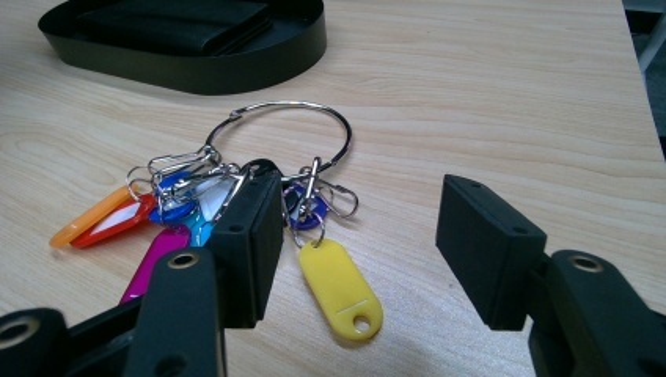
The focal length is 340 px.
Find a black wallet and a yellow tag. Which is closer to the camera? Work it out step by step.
Black wallet: at (190, 27), depth: about 29.9 cm
Yellow tag: at (351, 303), depth: about 13.1 cm
Comparison: 13.1 < 29.9
Answer: yellow tag
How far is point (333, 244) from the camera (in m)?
0.15
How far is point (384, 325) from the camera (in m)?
0.13
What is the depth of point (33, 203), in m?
0.19
